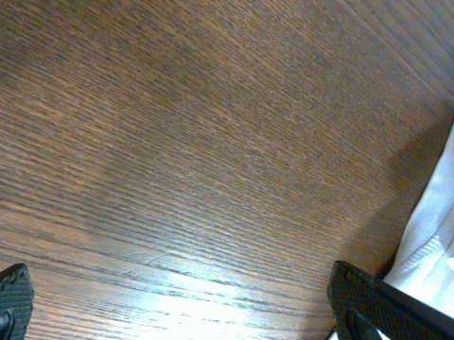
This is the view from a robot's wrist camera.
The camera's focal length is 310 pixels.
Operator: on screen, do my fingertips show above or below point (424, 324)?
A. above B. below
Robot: A
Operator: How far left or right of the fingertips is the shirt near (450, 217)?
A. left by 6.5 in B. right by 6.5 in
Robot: B
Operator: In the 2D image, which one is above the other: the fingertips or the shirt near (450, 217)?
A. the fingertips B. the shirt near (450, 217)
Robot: B
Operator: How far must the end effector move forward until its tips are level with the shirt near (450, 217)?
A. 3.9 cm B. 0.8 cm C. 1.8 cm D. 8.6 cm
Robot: D
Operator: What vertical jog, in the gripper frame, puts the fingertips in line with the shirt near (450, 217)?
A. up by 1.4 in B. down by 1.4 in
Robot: B
